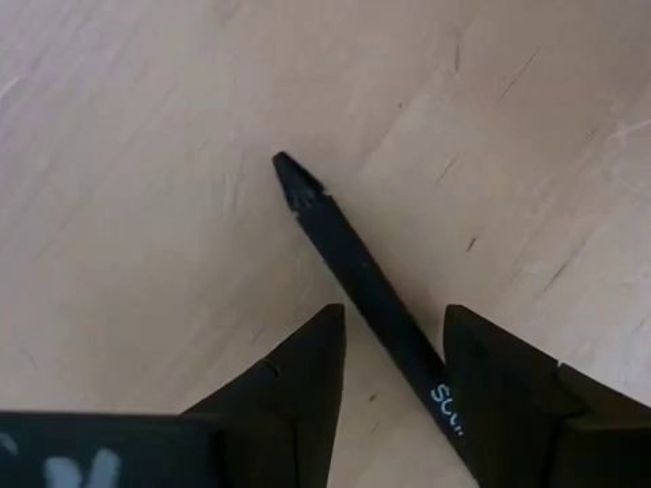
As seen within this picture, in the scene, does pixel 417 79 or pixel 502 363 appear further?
pixel 417 79

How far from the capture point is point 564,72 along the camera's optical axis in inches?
4.04

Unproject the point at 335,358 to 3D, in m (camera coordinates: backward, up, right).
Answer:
(-0.086, -0.023, 0.002)

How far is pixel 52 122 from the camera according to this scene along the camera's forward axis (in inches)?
3.71

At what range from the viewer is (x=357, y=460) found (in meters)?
0.10

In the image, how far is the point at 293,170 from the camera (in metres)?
0.10

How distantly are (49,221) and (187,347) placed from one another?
4.0 centimetres

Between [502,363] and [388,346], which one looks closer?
[502,363]

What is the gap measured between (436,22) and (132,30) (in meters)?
0.07

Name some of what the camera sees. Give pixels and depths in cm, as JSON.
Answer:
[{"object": "black pen", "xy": [364, 278], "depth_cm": 9.8}]

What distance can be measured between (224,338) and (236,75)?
2.29 inches

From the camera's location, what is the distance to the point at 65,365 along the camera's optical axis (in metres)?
0.10

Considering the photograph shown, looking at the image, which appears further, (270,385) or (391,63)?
(391,63)

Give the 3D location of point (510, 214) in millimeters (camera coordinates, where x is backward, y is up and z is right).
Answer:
(-103, 7, 44)

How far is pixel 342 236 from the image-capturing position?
0.320 ft

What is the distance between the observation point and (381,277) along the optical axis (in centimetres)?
9.9

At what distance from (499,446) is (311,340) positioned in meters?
0.04

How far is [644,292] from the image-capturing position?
10.6 cm
